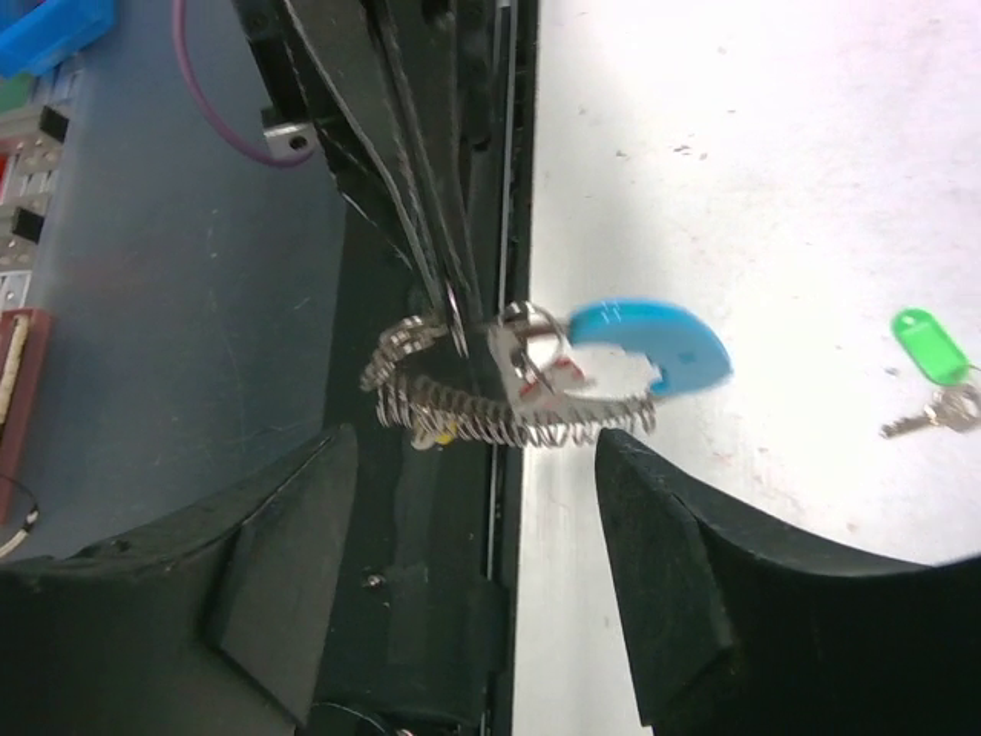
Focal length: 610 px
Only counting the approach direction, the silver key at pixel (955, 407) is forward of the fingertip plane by 4.6 inches.
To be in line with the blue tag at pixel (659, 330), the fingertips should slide 2.1 inches right.
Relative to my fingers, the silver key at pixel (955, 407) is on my right.
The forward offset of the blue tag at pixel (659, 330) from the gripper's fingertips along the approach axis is 1.6 inches.
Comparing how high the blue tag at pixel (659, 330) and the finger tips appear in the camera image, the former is higher.
